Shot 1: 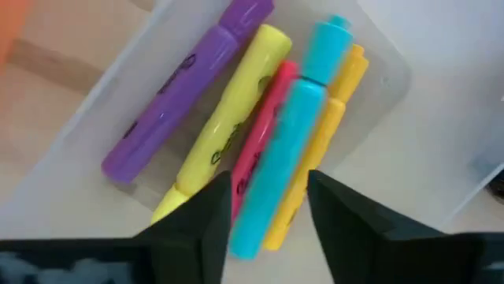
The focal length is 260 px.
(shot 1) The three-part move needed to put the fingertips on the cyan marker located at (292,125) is 9 mm to the right, 20 mm up and 18 mm forward.
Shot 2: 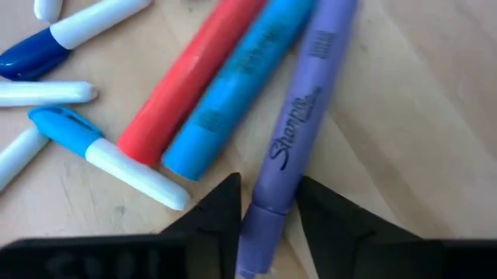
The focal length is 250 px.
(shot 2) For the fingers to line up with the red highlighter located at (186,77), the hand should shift 36 mm to the left.
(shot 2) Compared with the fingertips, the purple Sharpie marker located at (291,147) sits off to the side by 5 mm to the right.
